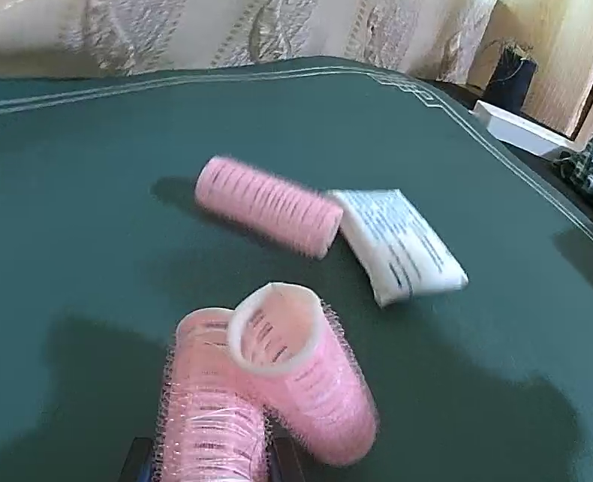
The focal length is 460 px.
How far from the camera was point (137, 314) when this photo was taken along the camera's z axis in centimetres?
17.8

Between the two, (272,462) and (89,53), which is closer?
(272,462)

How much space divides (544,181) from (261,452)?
45.7 centimetres

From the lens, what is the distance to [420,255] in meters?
0.23

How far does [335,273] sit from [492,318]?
93mm

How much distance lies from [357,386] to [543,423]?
12.9 centimetres

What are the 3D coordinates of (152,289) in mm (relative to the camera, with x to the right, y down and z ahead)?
(-61, 20, 191)

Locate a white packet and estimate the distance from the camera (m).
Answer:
(399, 247), 0.231 m

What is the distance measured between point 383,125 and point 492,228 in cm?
14.3

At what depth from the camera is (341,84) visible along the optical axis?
455 mm

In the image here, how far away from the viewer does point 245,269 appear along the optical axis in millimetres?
214

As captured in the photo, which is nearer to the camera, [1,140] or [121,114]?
[1,140]

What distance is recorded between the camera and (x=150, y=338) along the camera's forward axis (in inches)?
6.70

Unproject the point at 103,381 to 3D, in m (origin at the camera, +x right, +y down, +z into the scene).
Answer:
(-0.069, 0.050, 0.150)

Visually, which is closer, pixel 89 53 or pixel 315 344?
pixel 315 344

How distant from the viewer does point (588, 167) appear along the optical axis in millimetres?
460

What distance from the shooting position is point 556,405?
0.20 m

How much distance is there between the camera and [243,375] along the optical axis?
0.12 m

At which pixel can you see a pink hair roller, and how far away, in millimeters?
(209,404), 105 millimeters
